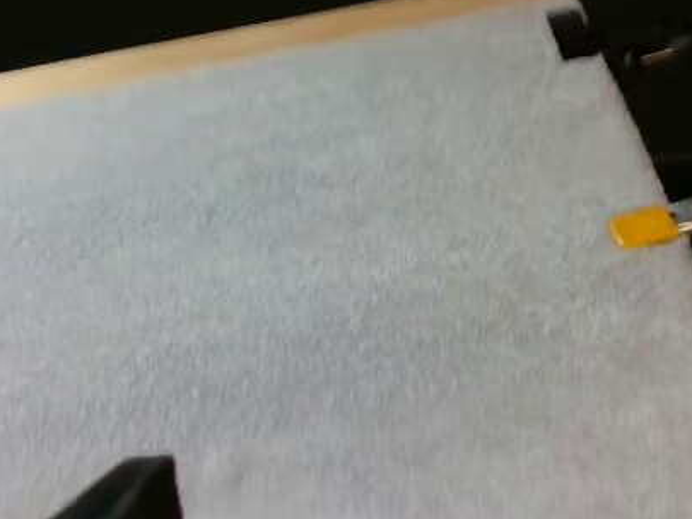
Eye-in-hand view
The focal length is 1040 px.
**Question:** distance from camera to point (192, 142)?
**Answer:** 75.9 centimeters.

**Question:** Is point (204, 359) more than 40 centimeters from where the picture was taken?
**Answer:** Yep.

**Question:** Of point (354, 506) and point (433, 284), is the latter farther from the camera?
**Answer:** Yep.

**Question:** I want to know how far point (323, 378) is from the camera.
**Answer:** 57.3 centimeters.

